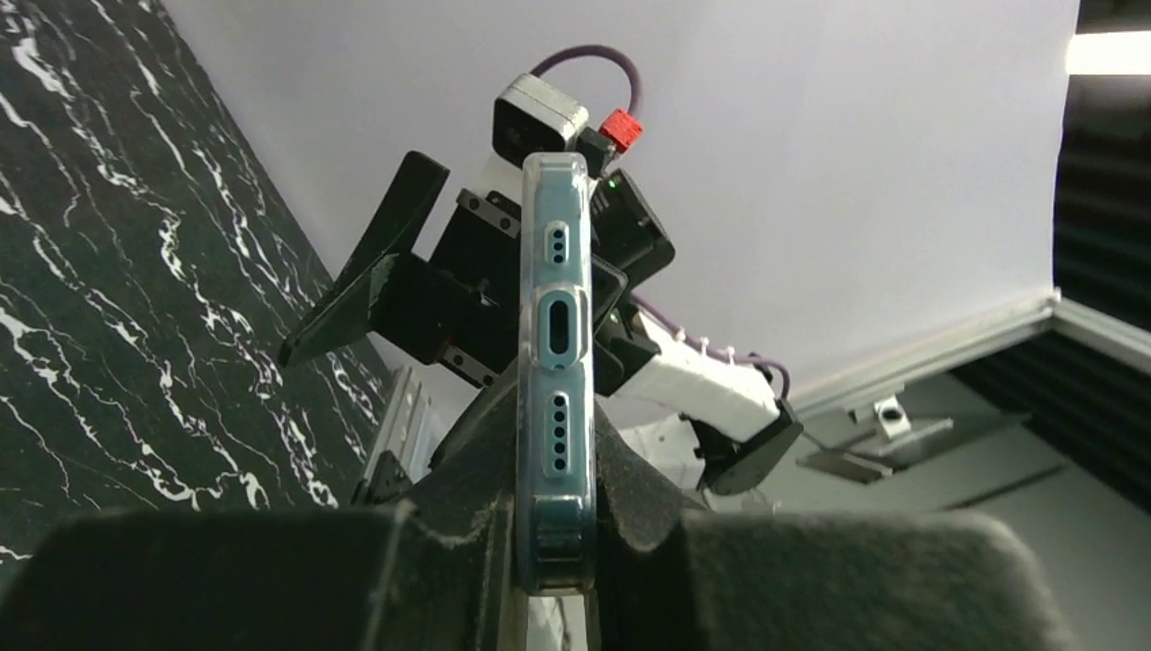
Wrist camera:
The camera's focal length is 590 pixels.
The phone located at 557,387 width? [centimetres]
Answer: 1.1 centimetres
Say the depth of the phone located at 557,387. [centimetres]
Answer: 8.8 centimetres
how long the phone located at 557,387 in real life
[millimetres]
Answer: 74 millimetres
